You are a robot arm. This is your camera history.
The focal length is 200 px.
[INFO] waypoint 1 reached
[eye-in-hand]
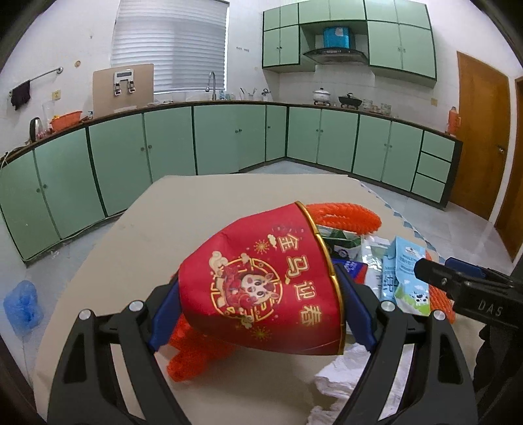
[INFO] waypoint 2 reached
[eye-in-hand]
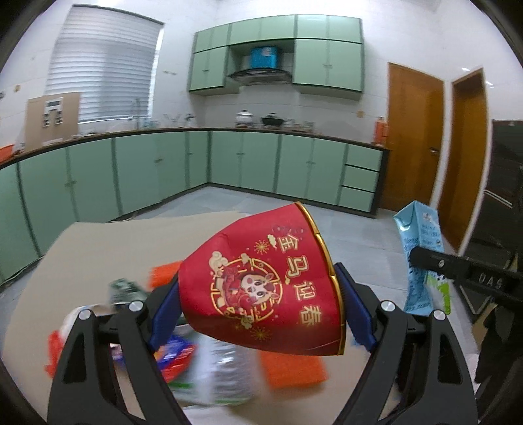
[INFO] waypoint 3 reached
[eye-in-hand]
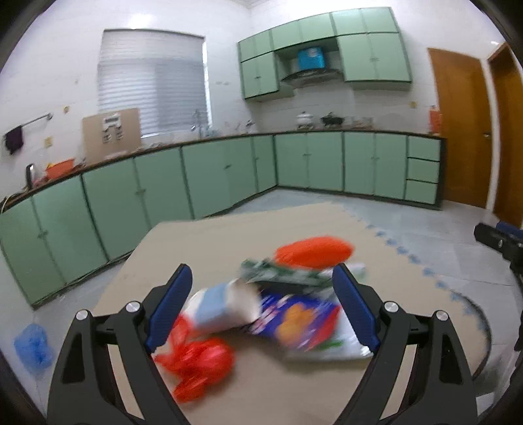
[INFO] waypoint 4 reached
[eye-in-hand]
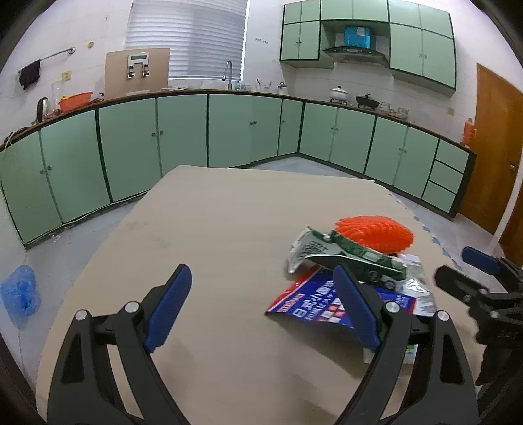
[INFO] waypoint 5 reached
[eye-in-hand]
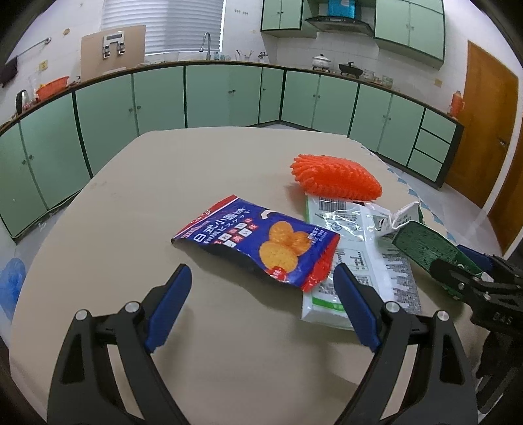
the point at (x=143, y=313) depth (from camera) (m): 0.07
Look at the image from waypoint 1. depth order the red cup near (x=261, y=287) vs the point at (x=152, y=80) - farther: point at (x=152, y=80)
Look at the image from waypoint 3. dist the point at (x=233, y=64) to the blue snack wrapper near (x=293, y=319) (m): 3.24
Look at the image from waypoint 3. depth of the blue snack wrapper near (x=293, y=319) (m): 0.19
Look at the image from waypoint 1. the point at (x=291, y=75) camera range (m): 2.57
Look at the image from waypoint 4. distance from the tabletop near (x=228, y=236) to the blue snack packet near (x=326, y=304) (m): 0.16
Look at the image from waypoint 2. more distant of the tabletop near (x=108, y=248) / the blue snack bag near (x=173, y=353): tabletop
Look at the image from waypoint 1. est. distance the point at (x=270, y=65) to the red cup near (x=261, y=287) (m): 3.09
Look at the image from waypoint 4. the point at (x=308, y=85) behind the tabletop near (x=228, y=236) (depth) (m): 2.29
